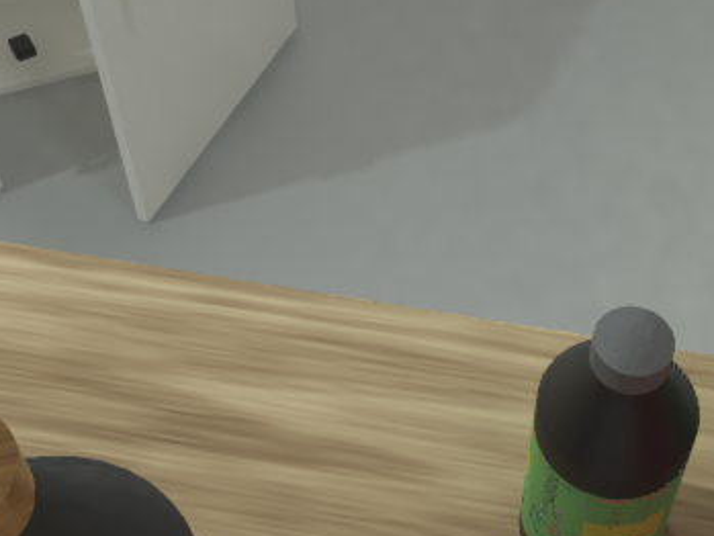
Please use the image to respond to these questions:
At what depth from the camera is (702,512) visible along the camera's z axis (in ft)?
1.962

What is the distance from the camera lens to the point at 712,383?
2.090 ft

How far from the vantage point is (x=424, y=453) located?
2.040 feet

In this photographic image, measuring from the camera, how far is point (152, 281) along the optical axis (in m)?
0.685

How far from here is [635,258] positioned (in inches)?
60.24

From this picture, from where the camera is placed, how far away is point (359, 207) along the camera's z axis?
1589 millimetres

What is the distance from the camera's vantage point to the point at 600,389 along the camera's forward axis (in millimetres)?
480

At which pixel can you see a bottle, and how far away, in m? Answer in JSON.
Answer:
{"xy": [606, 453], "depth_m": 0.486}
